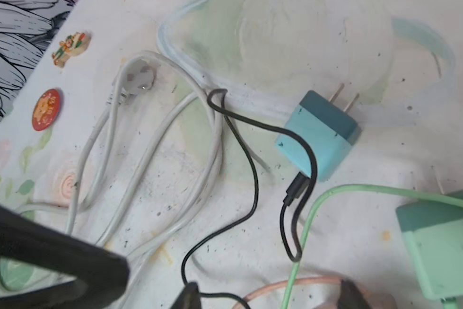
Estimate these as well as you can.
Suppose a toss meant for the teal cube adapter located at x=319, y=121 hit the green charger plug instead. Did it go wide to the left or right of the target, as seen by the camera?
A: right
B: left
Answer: A: right
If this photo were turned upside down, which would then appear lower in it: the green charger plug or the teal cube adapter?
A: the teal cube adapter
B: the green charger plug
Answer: A: the teal cube adapter
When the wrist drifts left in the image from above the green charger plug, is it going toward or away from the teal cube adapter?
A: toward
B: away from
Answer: A: toward
